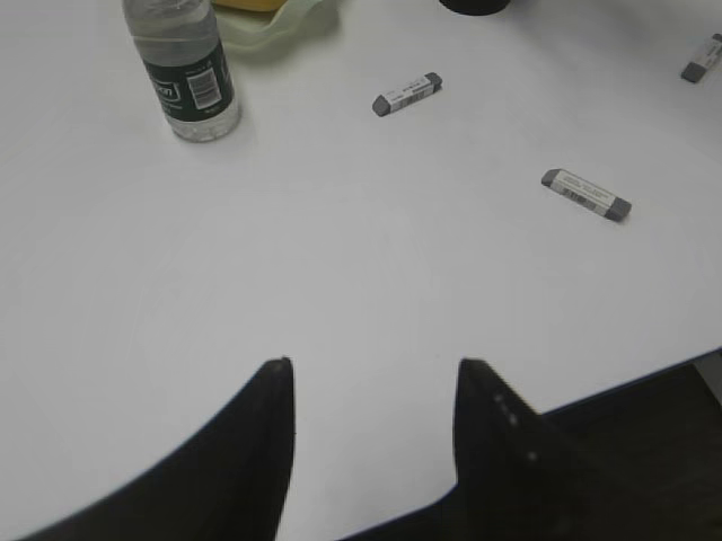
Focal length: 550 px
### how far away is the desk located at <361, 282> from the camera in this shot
15.1 inches

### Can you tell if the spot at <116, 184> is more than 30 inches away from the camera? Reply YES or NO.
NO

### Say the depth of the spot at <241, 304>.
14.8 inches

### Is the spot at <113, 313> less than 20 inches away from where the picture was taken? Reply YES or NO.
YES

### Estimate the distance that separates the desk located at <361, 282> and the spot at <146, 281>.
5.9 inches

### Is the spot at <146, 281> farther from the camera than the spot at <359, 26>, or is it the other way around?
the spot at <359, 26>

